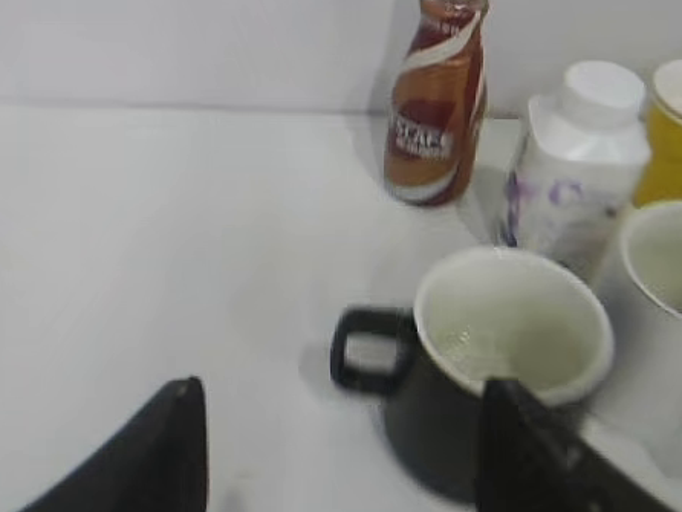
I need to know if the spot at (378, 425) is closer than 10 inches to the camera. True or false?

False

I need to know if the spot at (12, 208) is closer than 10 inches to the camera. True or false?

False

I need to know if the spot at (480, 340) is closer than 8 inches to the camera. True or false?

False

I need to know if the spot at (66, 508) is closer than 1.5 inches to the camera. True or false?

False

I need to know if the spot at (237, 233) is closer than 9 inches to the camera. True or false?

False

